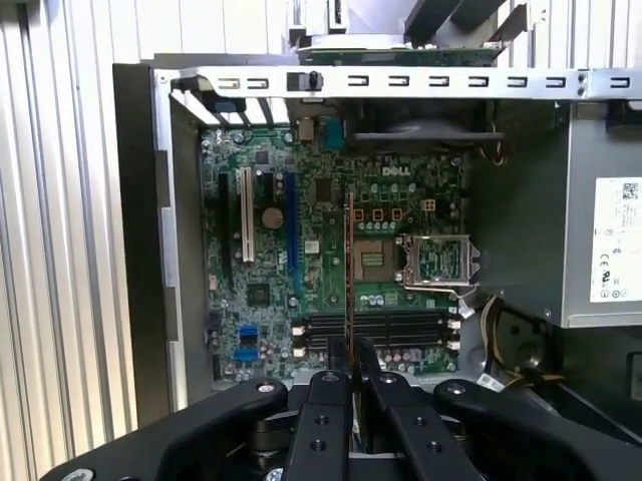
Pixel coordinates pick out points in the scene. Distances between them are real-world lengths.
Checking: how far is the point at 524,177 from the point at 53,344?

44.9 cm

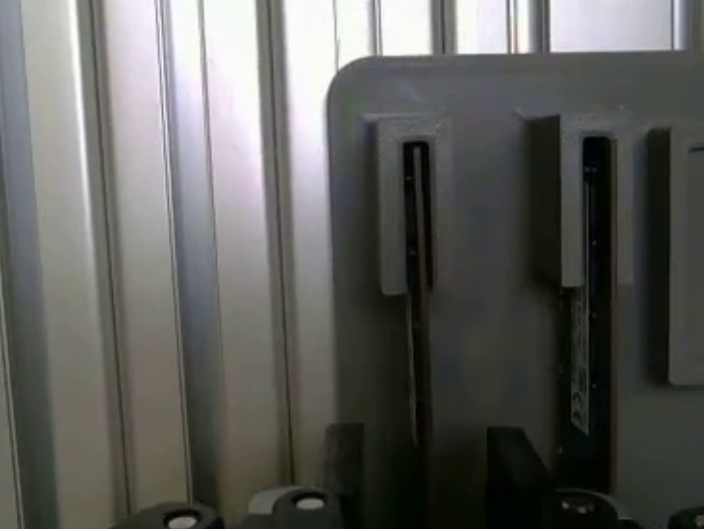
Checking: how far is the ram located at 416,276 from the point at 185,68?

7.0 cm

